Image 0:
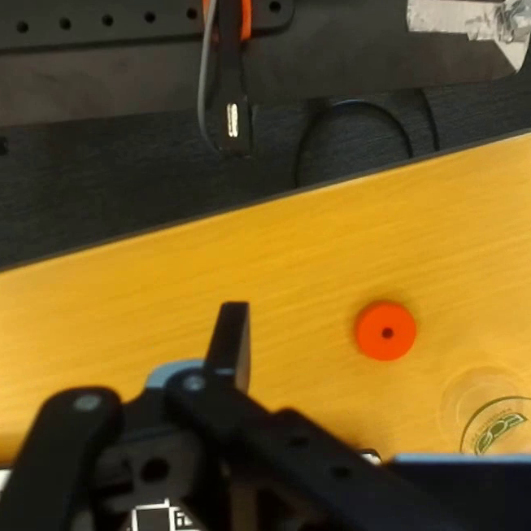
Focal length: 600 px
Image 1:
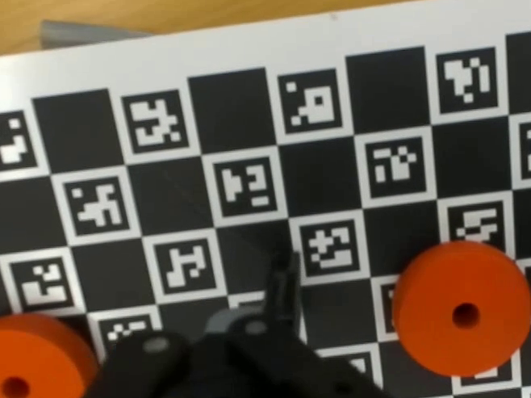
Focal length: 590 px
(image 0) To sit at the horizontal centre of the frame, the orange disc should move left.
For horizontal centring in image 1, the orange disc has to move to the left.
